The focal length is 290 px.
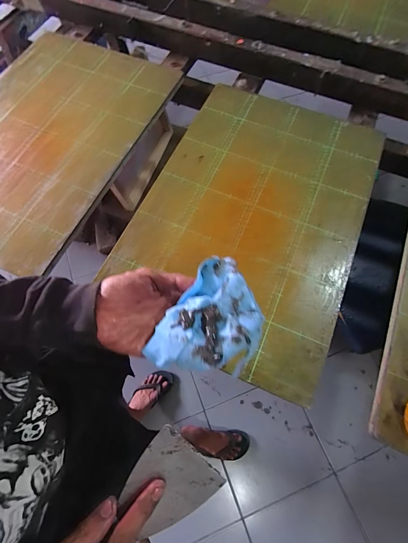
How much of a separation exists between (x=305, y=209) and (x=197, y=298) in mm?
353

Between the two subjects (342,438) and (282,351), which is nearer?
(282,351)

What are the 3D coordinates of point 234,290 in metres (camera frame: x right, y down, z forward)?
(0.030, 0.018, 0.287)

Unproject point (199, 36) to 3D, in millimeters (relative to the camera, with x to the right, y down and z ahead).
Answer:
(-11, -541, 673)

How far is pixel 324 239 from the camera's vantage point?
517mm

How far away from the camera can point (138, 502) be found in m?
0.247

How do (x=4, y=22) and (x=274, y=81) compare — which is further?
(x=4, y=22)

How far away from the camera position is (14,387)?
33.3cm

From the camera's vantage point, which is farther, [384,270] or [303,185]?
[384,270]

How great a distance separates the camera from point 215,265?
30.8 cm

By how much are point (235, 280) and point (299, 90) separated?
613 mm

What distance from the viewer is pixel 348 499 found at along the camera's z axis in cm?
110.7

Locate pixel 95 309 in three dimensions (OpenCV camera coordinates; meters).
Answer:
(-0.109, 0.038, 0.293)

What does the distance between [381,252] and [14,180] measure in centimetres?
112.2

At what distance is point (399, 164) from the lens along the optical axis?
65.8 cm

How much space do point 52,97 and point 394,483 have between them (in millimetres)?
1575

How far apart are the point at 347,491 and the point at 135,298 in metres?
1.299

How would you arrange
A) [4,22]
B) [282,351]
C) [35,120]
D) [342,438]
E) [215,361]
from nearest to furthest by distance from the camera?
[215,361]
[282,351]
[35,120]
[4,22]
[342,438]

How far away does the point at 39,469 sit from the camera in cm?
26.6

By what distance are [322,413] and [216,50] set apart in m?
1.266

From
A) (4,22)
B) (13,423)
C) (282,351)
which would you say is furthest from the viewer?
(4,22)

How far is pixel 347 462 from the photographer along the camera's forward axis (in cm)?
109.1

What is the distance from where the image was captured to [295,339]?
455 millimetres
